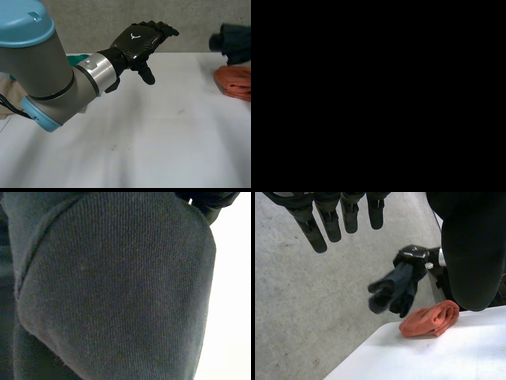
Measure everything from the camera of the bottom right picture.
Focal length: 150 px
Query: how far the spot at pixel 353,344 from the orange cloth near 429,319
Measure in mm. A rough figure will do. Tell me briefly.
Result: Roughly 421 millimeters in a straight line.
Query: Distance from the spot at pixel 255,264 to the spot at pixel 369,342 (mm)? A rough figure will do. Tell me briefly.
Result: Roughly 576 millimeters in a straight line.
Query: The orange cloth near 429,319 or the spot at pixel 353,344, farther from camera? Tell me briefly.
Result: The spot at pixel 353,344.
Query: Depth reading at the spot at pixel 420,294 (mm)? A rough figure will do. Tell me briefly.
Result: It's roughly 1429 millimeters from the lens.
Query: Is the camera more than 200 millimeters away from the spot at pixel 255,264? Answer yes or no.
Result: Yes.
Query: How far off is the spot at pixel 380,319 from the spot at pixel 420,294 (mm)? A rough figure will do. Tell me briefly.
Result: It comes to 614 millimeters.
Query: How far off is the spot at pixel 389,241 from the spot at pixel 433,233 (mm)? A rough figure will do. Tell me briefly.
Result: Around 1197 millimeters, point to point.
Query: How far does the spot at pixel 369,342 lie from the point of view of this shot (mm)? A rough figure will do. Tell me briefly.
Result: Estimated at 772 millimeters.
